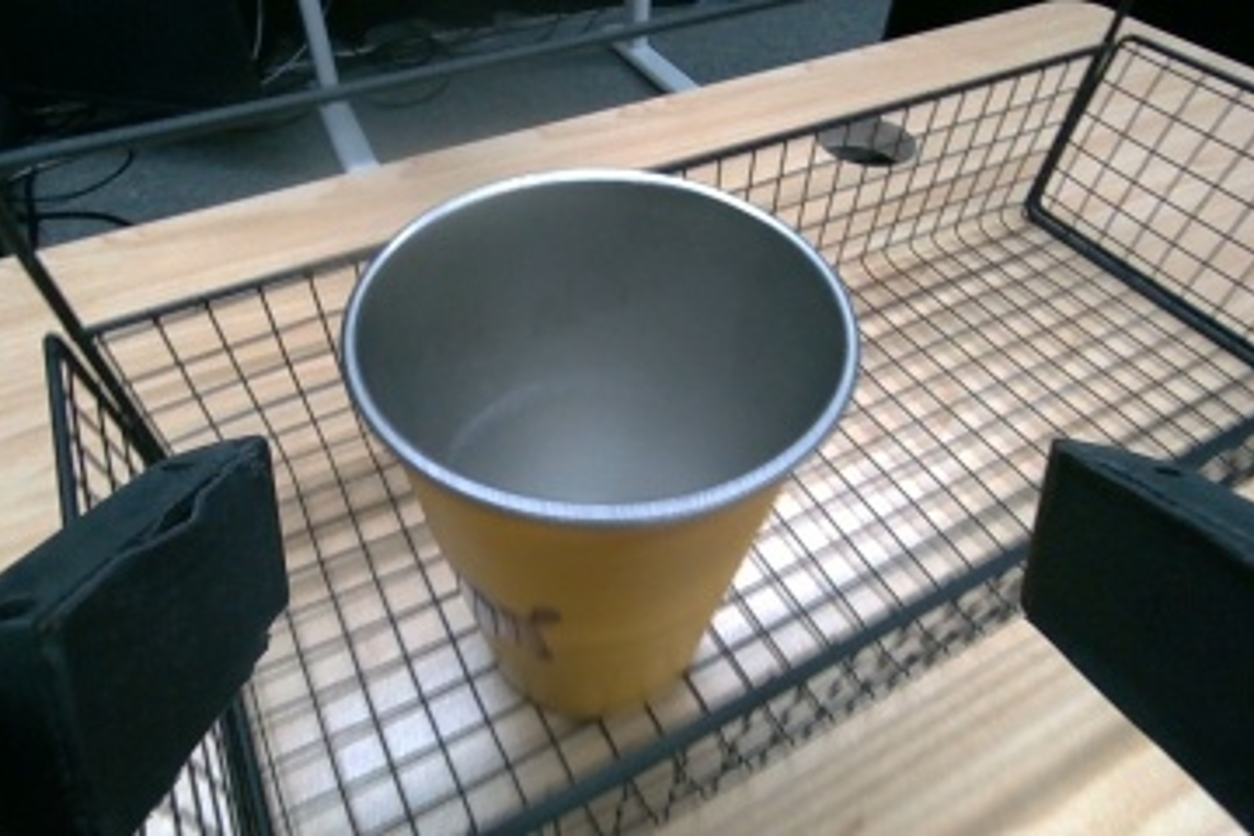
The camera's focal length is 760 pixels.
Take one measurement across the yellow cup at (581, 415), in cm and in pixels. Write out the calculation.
True span ≈ 8.1 cm
Edges: (364, 282), (759, 524)
Span in pixels = sqrt((759 - 364)^2 + (524 - 282)^2) = 463 px
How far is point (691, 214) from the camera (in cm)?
15.3
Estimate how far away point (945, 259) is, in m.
0.318
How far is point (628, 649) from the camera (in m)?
0.156
